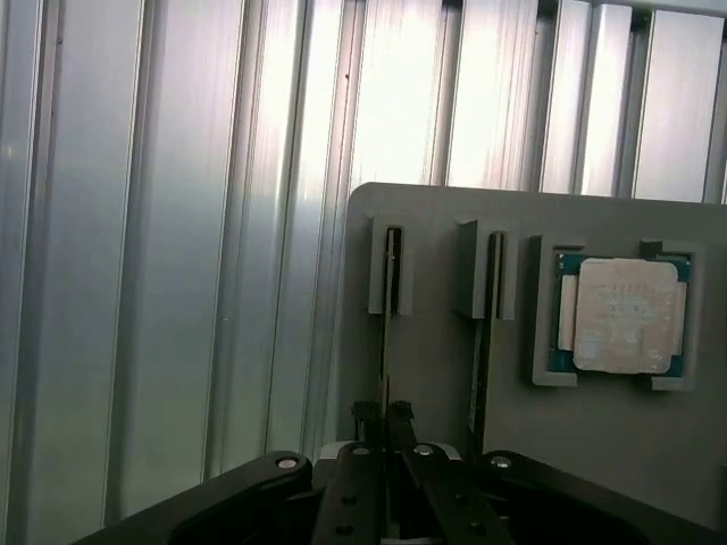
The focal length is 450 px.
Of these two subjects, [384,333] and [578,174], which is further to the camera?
[578,174]

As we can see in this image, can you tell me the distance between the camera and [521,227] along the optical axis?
176mm

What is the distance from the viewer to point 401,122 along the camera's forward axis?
7.21 inches

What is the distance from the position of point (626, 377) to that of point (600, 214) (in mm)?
67

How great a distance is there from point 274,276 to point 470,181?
0.090m

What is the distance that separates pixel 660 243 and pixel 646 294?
0.021 m

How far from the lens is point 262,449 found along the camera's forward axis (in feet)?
0.600

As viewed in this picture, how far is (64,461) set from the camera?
180mm

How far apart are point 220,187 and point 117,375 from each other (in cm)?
8.7

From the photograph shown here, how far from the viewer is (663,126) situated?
18.7 cm

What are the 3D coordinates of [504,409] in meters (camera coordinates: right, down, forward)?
(0.057, 0.052, 0.177)

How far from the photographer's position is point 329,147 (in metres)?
0.183

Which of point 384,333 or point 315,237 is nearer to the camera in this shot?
point 384,333

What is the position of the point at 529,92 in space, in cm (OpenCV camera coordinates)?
(7.0, -7.8, 18.6)

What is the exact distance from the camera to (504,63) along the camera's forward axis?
0.606 ft

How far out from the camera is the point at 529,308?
0.173 m

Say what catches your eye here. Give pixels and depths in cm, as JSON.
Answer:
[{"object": "ram", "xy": [386, 329], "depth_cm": 15.6}, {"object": "square silver processor chip", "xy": [621, 315], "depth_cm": 16.6}, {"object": "grey holder block", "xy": [432, 387], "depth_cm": 17.6}]
